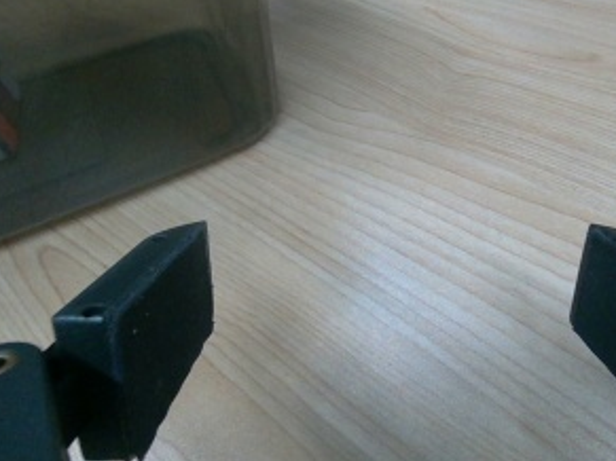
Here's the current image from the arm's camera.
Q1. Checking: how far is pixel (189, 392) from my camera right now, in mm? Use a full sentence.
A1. The camera is separated from pixel (189, 392) by 133 millimetres.

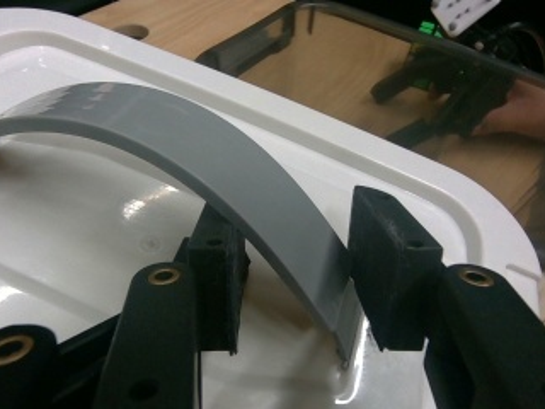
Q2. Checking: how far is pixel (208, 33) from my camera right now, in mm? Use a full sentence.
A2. The camera is separated from pixel (208, 33) by 509 millimetres.

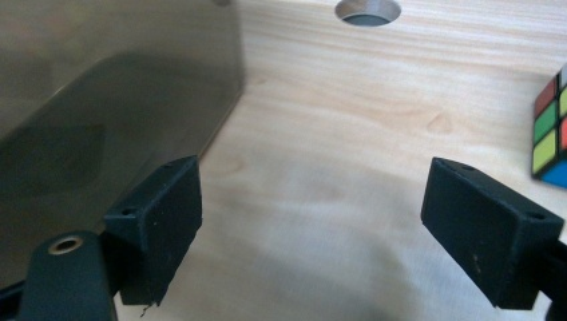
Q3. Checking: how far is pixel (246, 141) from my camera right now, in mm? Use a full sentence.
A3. The camera is separated from pixel (246, 141) by 157 millimetres.

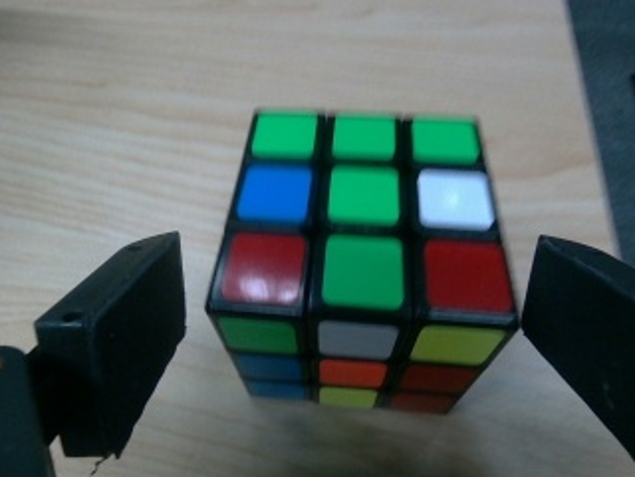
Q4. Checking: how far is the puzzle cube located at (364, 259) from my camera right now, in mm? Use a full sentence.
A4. The camera is separated from the puzzle cube located at (364, 259) by 82 millimetres.

